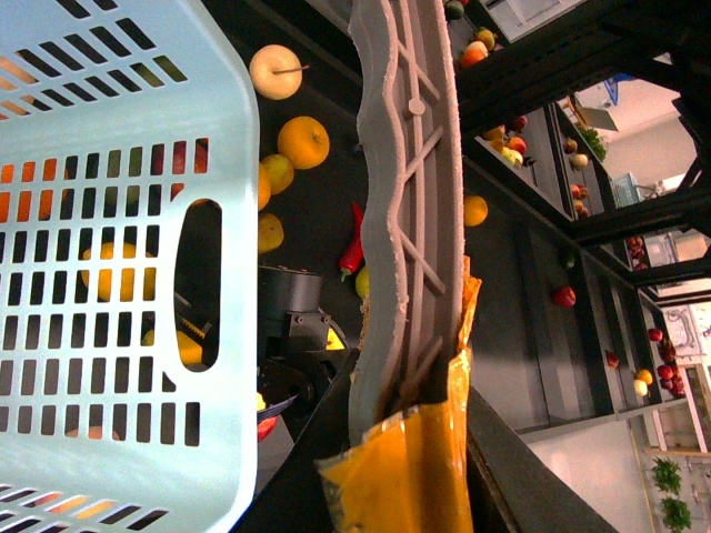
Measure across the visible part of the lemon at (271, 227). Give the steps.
True span ≈ 4.9 cm
Edges: (271, 214), (271, 250)
Span in pixels = 250 − 214 = 36 px
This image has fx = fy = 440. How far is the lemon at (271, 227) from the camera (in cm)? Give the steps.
Depth = focal length × true span / span in pixels = 440 × 4.9 / 36 = 59.9 cm
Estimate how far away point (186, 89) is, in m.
0.266
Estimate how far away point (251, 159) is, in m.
0.270
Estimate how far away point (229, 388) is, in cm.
25.3
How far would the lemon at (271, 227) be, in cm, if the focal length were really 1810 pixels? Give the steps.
Depth = focal length × true span / span in pixels = 1810 × 4.9 / 36 = 246.4 cm
